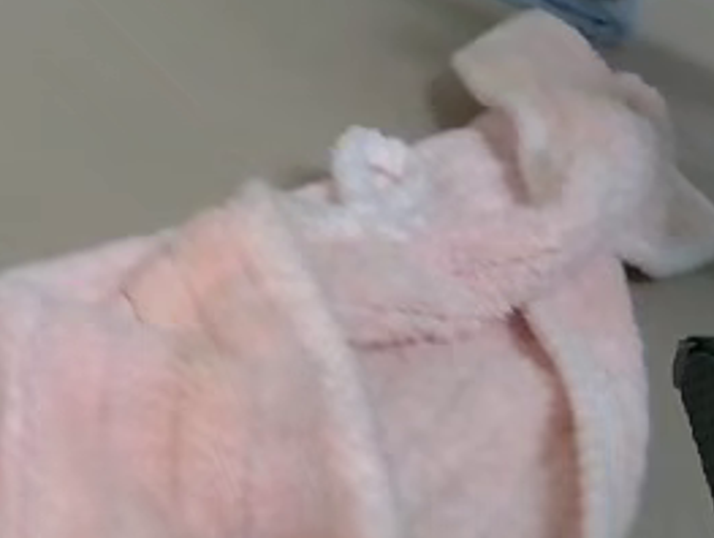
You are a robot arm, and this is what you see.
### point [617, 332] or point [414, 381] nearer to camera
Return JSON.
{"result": "point [414, 381]"}

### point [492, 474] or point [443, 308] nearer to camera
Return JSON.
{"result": "point [492, 474]"}

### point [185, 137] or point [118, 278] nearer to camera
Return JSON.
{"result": "point [118, 278]"}

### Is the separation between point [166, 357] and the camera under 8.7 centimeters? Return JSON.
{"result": false}

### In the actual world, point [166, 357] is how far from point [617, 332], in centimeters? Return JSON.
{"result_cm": 12.0}

